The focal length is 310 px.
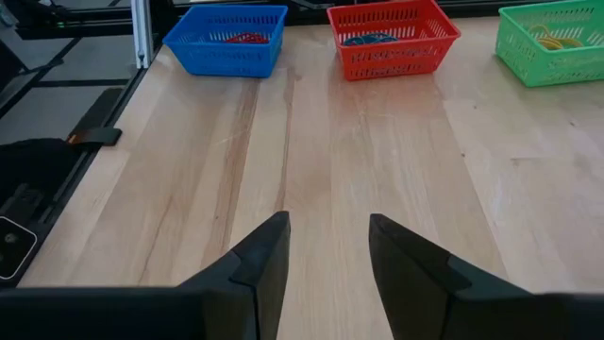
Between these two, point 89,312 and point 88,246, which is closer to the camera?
point 89,312

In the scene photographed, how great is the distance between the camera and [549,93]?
0.376 m

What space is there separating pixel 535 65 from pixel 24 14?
31.20 inches

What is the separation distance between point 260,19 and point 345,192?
1.032 ft

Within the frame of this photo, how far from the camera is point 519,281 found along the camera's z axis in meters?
0.241

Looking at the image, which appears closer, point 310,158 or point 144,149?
point 310,158

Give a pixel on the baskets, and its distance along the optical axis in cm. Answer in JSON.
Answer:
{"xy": [392, 59], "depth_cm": 38.9}

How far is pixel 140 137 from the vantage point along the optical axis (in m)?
0.376

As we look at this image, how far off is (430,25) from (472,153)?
0.213 metres

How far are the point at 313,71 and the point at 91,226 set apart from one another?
33.0 cm

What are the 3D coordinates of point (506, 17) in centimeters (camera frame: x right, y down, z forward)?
(26.5, -20.0, 39.4)

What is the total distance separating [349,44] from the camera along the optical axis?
450 millimetres

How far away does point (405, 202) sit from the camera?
0.964ft

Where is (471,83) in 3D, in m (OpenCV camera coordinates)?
(0.221, -0.115, 0.398)

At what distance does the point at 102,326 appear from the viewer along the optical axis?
35mm

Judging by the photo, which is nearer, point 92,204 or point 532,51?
point 92,204

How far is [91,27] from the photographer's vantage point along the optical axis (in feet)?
1.793

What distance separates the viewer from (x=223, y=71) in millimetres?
434
